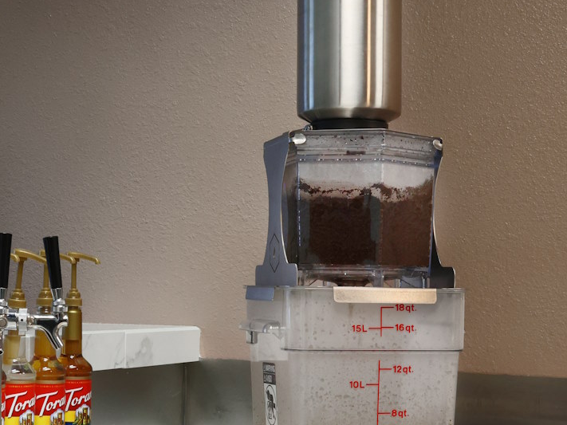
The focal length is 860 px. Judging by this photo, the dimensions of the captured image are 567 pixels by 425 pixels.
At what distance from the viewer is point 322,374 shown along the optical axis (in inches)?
41.6

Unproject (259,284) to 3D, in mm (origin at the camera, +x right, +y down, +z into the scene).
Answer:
(-33, 100, 1198)

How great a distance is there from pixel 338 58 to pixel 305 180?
0.19 meters

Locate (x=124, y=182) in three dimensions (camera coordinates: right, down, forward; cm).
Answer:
(-33, -6, 179)

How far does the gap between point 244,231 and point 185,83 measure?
33cm

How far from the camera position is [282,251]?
3.64 feet

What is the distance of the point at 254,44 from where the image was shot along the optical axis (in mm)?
1673

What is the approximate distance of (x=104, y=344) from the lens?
1469mm

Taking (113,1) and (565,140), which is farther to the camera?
(113,1)

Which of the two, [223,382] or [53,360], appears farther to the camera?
[223,382]

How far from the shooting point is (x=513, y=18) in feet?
4.74

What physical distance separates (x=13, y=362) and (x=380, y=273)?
20.7 inches

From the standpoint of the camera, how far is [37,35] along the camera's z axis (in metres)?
1.92

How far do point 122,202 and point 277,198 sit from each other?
0.70 m

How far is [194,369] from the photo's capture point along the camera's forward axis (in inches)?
66.3

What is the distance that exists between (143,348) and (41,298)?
0.33 metres

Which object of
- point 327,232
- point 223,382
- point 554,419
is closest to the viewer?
point 327,232

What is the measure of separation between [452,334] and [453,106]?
1.71 ft

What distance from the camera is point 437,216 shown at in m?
1.47

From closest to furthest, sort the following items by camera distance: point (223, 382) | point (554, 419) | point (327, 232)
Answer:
point (327, 232)
point (554, 419)
point (223, 382)

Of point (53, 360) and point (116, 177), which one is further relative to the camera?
point (116, 177)

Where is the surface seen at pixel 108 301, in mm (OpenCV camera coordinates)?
(-362, 185, 1775)

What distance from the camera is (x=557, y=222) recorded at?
1.39 meters
